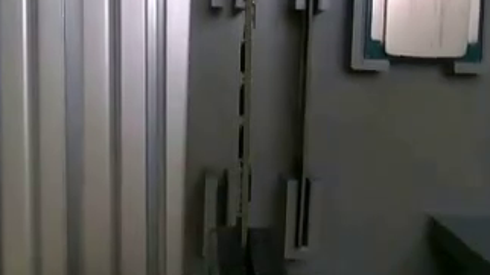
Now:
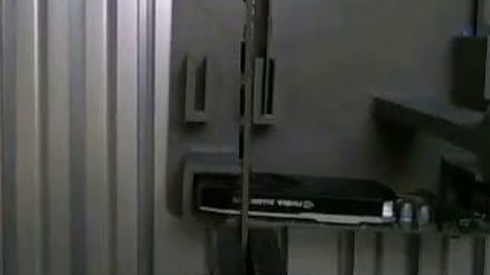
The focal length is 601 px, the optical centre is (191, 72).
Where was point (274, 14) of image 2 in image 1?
[308, 118]
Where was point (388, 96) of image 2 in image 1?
[447, 218]
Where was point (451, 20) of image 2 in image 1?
out of view
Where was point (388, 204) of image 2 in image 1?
out of view
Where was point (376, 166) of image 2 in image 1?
out of view
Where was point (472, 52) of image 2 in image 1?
out of view
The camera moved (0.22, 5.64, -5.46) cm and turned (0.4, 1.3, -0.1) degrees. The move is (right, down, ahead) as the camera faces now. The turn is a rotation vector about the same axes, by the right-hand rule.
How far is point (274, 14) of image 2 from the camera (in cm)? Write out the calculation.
In image 1: (308, 118)
Lens distortion: small
Without the rotation = (308, 118) rotated by (-0.4, -1.3, 0.1) degrees = (294, 122)
Parallax in y = 122 - 14 = 108 px
Pixels from centre = 122 - 72 = 50 px
Depth = (focal length · move down - pixels from centre · move ahead) / parallax = (601 · 5.64 - 50 · (-5.46)) / 108 = (3389.64 - (-273)) / 108 = 3662.64 / 108 = 33.9 cm
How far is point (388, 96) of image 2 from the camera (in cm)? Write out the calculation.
In image 1: (447, 218)
Lens distortion: small
Without the rotation = (447, 218) rotated by (-0.4, -1.3, 0.1) degrees = (431, 221)
Parallax in y = 221 - 96 = 125 px
Pixels from centre = 221 - 72 = 149 px
Depth = (focal length · move down - pixels from centre · move ahead) / parallax = (601 · 5.64 - 149 · (-5.46)) / 125 = (3389.64 - (-813.54)) / 125 = 4203.18 / 125 = 33.6 cm
